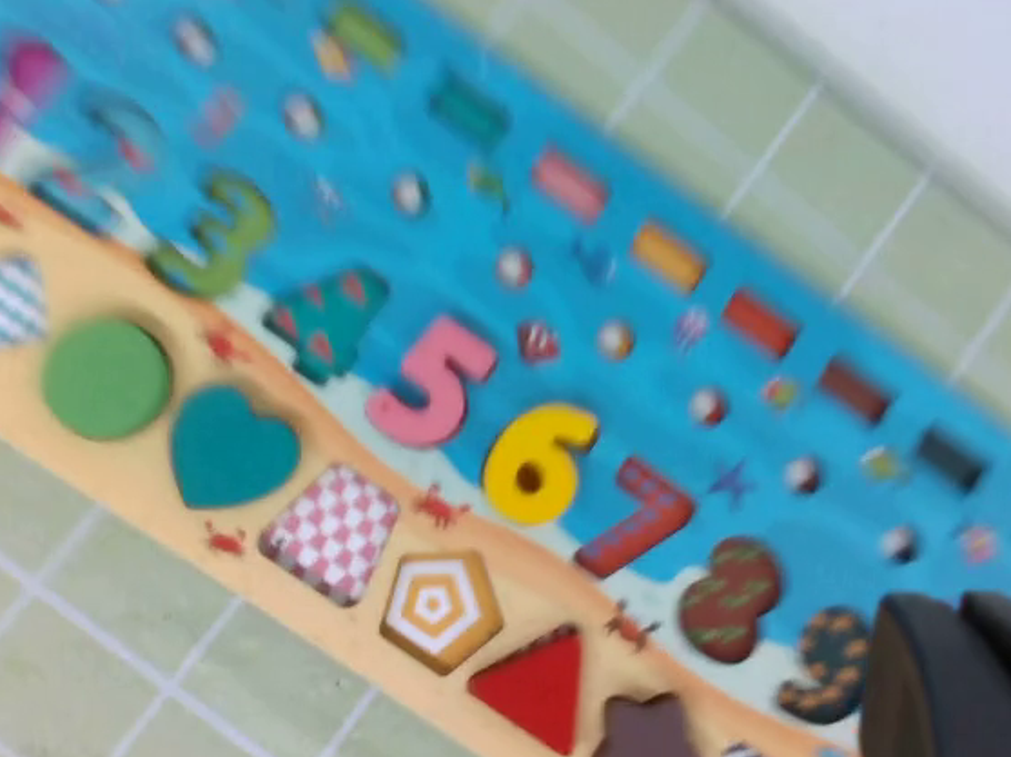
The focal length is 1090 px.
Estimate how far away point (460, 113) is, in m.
0.38
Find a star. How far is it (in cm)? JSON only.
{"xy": [728, 481], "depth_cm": 37.1}
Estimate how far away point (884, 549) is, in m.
0.38
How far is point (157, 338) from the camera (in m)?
0.34
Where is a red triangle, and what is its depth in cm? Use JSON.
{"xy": [530, 687], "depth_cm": 34.6}
